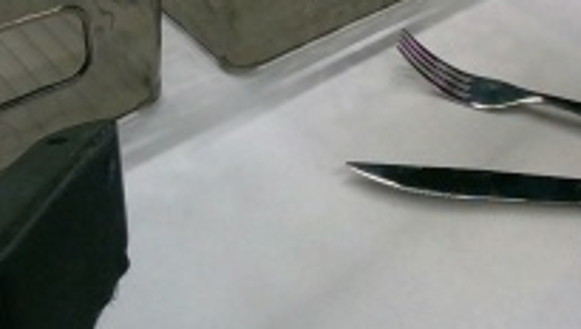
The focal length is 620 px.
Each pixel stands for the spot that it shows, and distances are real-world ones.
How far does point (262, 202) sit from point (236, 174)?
0.054ft

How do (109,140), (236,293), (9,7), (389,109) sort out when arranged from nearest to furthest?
(109,140) → (9,7) → (236,293) → (389,109)

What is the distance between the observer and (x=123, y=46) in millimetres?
224

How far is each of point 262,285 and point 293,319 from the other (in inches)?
0.61

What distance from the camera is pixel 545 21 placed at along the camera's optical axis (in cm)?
34.7

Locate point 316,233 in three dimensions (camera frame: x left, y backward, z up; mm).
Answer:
(-9, -225, -25)

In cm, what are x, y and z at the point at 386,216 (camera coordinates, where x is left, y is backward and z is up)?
(-3.7, -23.5, -1.9)

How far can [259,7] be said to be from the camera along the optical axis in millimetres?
256

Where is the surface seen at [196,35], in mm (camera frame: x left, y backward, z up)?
(43, -284, 60)

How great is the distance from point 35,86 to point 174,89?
55 mm

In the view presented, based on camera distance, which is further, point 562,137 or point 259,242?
point 562,137

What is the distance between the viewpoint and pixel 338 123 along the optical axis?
0.27 meters

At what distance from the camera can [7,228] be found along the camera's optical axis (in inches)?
2.68

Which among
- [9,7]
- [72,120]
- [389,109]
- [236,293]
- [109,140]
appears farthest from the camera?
[389,109]

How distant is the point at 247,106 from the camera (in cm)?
26.6

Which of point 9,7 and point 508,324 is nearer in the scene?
point 9,7

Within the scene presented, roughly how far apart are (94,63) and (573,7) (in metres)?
0.29

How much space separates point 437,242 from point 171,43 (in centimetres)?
15.0

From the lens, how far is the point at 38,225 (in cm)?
7.2

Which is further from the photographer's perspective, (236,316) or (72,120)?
(72,120)

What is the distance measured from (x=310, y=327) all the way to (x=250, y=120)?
0.10 metres

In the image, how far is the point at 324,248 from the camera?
0.22 meters

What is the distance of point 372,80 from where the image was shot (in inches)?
11.35
